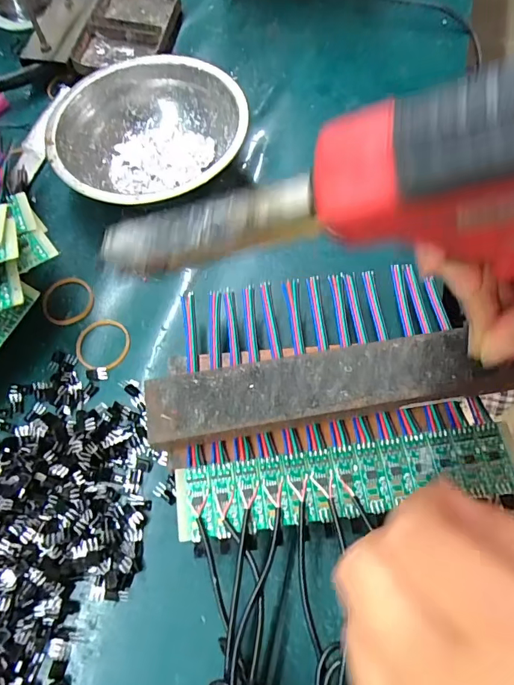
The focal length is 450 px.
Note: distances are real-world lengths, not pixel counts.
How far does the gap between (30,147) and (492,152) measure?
13.18 inches

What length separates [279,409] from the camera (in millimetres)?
210

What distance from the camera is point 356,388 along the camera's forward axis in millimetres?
213

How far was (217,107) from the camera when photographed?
0.314 m

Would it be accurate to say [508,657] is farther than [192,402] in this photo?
No

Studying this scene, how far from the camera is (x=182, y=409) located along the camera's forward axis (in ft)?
0.691

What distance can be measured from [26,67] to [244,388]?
32.3cm

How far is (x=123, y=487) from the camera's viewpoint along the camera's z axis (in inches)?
9.04

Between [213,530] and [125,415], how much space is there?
80 mm

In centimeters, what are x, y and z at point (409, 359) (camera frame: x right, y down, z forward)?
(7.5, 0.8, 21.8)

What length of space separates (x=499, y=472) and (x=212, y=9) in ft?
1.422

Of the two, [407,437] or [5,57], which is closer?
[407,437]

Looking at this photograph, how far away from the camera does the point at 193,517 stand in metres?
0.209

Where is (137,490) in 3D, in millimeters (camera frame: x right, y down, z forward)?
(-62, 77, 230)

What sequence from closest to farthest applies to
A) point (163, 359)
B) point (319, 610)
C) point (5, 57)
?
point (319, 610)
point (163, 359)
point (5, 57)

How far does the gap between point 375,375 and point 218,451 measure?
0.281ft

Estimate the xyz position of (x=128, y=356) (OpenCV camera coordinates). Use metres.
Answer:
(-0.075, 0.008, 0.262)

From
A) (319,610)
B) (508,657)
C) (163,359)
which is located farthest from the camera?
(163,359)

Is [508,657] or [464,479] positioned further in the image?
[464,479]

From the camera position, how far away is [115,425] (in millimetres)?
241

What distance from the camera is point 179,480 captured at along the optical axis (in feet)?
0.709

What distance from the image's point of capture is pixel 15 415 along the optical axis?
0.816 ft
